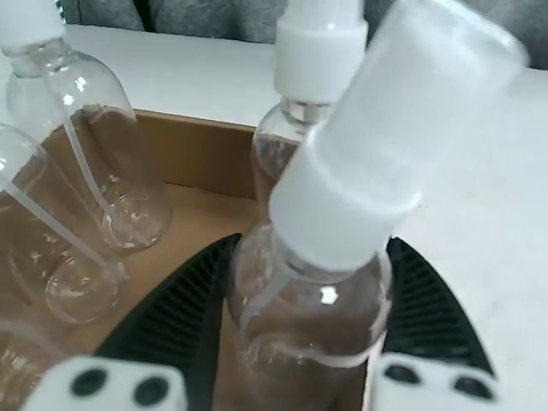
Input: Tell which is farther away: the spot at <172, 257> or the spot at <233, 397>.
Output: spot at <172, 257>
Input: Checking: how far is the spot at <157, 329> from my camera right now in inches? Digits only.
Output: 3.6
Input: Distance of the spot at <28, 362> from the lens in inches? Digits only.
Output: 6.7
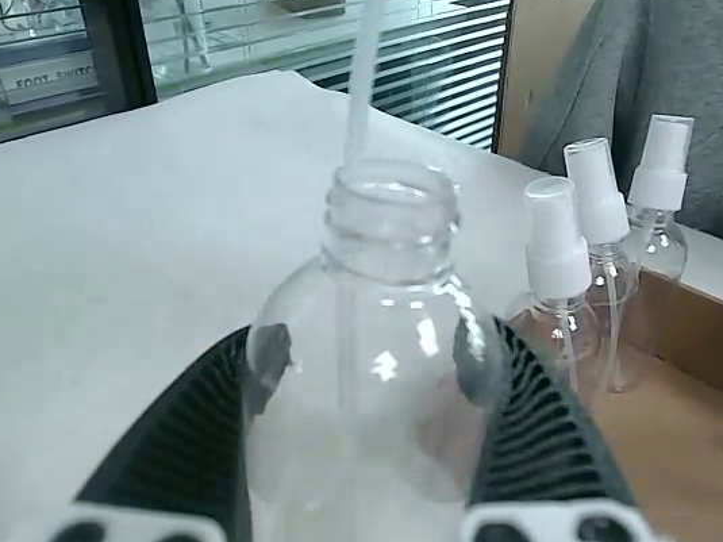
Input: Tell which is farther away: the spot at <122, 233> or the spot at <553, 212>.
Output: spot at <122, 233>
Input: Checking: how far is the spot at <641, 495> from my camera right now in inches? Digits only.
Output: 11.3
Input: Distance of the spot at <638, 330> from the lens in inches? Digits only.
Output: 12.8
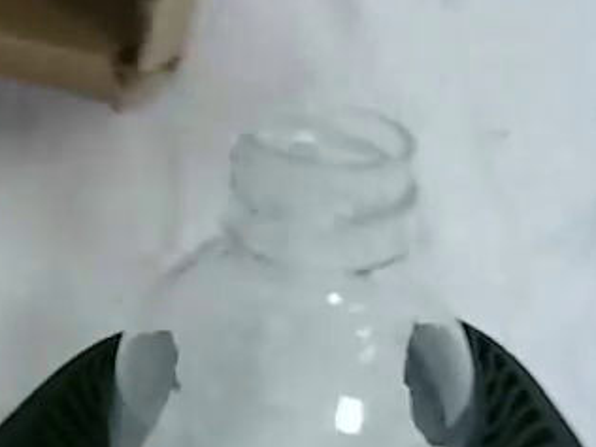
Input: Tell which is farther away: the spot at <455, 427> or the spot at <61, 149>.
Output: spot at <61, 149>
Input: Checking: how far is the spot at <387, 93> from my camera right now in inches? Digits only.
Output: 6.1
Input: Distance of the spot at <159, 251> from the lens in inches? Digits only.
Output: 6.4
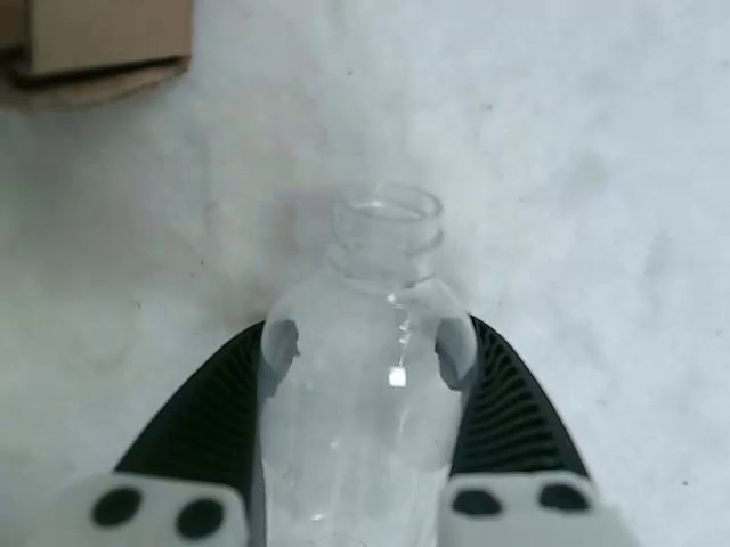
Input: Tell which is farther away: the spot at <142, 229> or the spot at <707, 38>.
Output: spot at <142, 229>
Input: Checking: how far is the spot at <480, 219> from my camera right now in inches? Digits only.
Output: 4.9
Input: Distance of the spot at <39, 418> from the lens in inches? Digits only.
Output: 6.0
